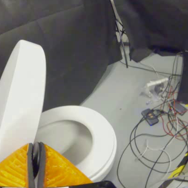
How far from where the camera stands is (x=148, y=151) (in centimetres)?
64.7

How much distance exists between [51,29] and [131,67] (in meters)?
0.917

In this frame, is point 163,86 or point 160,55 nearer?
point 163,86

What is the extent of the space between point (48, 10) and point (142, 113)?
0.810 metres

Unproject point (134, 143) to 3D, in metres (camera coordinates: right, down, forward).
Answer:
(0.219, 0.270, 0.703)

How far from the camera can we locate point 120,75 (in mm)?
1293

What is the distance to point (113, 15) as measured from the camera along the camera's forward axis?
3.293ft

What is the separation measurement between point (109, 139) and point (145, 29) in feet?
3.820

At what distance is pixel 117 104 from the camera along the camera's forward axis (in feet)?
3.193

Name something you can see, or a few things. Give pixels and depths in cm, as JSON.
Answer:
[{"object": "seat", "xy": [95, 137], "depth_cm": 34.7}]

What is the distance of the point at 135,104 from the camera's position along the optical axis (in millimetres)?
954

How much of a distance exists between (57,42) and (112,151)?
2.100ft

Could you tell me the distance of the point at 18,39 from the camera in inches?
22.26

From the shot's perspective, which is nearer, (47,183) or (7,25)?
(47,183)

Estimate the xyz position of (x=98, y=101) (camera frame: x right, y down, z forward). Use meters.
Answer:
(0.032, 0.058, 1.026)

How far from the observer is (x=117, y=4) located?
1.027 meters

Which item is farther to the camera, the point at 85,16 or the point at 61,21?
the point at 85,16

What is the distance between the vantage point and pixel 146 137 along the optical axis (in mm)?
722
